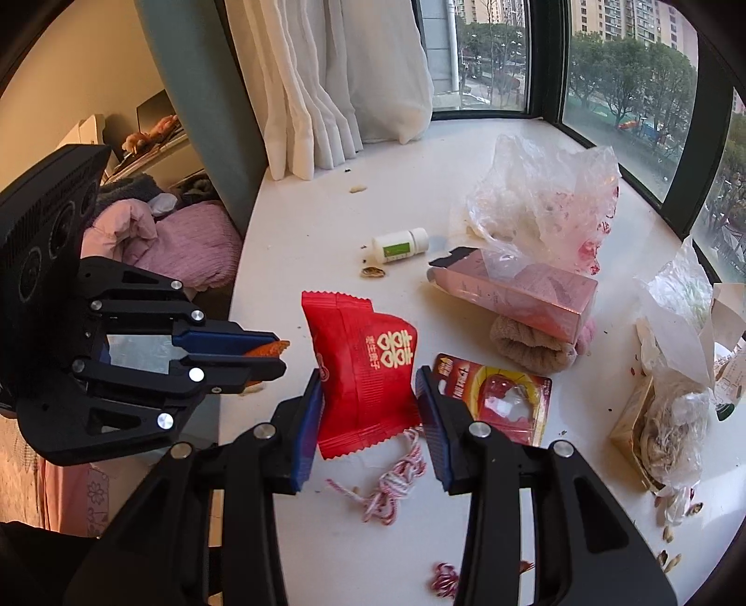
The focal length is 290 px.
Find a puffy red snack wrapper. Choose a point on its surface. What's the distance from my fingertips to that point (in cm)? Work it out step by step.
Where the fingertips would meet: at (373, 387), depth ≈ 12.9 cm
Puffy red snack wrapper: at (369, 368), depth ≈ 10.2 cm
Forward = object depth - fingertip depth = 10.2 - 12.9 = -2.7 cm
Right of the fingertips ≈ -0.2 cm
Down from the fingertips ≈ -1.5 cm
Straight-line distance = √(forward² + right² + down²) = √((-2.7)² + (-0.2)² + (-1.5)²) = 3.1 cm
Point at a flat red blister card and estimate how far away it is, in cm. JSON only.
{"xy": [494, 396], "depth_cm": 22.8}
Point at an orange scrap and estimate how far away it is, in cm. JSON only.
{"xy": [273, 348], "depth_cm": 14.8}
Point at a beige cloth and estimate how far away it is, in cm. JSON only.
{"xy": [532, 345], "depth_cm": 21.4}
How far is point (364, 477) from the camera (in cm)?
20.8
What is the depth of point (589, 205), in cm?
21.1
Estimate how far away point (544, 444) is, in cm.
19.5
